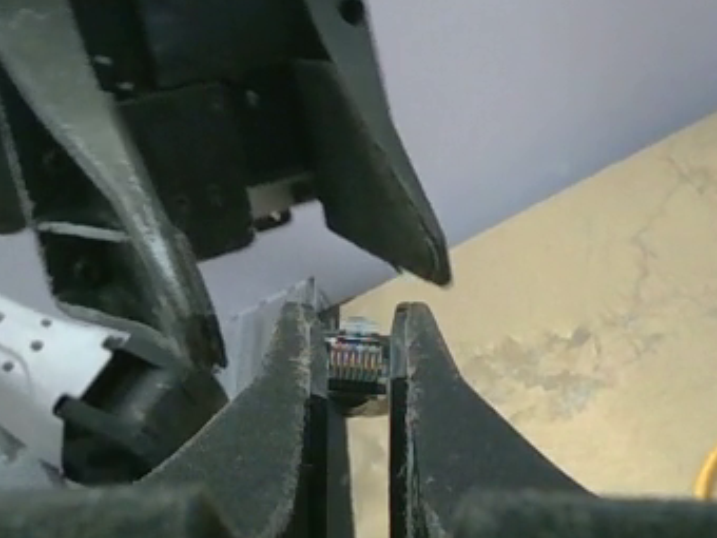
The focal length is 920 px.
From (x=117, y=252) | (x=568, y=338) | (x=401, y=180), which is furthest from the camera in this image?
(x=568, y=338)

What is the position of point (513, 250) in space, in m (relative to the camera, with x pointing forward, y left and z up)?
(0.696, -0.118, 0.015)

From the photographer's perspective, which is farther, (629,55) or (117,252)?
(629,55)

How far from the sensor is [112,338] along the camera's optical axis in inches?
19.73

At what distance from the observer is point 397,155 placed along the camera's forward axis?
21.9 cm

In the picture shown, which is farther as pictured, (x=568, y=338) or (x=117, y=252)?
(x=568, y=338)

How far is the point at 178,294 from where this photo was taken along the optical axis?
0.629 ft

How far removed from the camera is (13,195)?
0.35 metres

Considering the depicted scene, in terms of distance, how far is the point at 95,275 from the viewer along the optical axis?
0.802ft

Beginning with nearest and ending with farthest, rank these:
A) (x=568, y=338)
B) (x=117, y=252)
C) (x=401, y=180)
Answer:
(x=401, y=180) → (x=117, y=252) → (x=568, y=338)

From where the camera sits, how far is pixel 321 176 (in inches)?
10.30

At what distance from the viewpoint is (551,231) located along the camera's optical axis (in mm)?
687

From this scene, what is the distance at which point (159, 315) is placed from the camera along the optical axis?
0.671ft

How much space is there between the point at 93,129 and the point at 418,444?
149mm

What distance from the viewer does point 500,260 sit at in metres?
0.69

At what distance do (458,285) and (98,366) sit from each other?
11.78 inches

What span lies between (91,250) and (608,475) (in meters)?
0.33

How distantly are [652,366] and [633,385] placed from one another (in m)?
0.02

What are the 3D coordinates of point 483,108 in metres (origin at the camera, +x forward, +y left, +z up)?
(0.732, -0.101, 0.129)

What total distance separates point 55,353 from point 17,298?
32.6 cm

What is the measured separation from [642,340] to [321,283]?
33.9 cm

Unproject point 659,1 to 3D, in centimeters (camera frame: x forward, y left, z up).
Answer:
(69.7, -23.3, 20.8)
